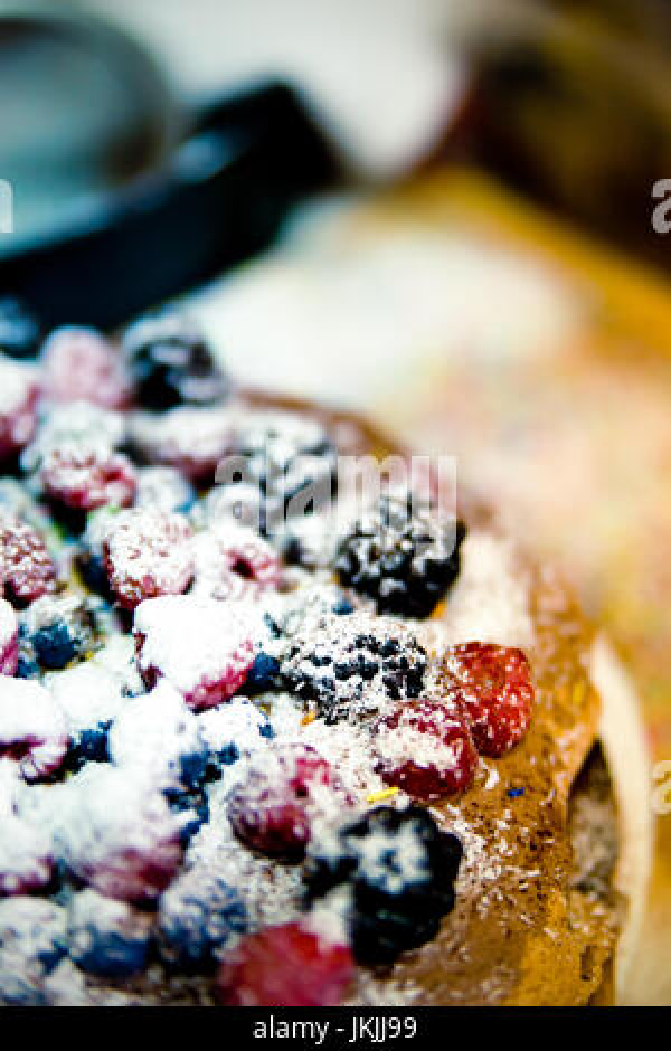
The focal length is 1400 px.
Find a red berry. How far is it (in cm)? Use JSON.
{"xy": [285, 969], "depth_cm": 18.7}
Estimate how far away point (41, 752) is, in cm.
20.5
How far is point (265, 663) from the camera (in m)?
0.22
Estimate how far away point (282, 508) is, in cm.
25.4
